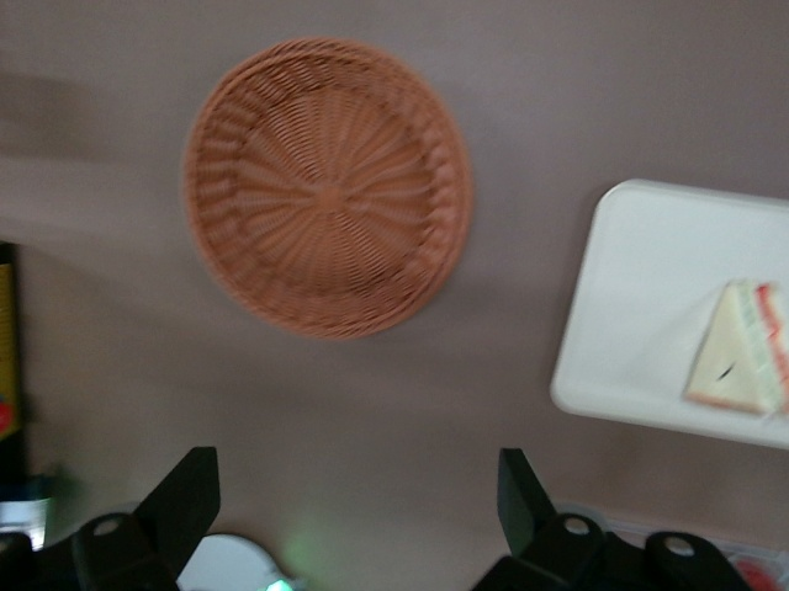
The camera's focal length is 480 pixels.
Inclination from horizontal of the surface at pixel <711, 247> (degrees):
1°
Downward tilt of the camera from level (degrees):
74°
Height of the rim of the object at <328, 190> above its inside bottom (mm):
45 mm
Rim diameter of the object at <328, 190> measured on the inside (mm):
274 mm
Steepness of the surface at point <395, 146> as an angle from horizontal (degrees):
1°
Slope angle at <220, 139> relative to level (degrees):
57°
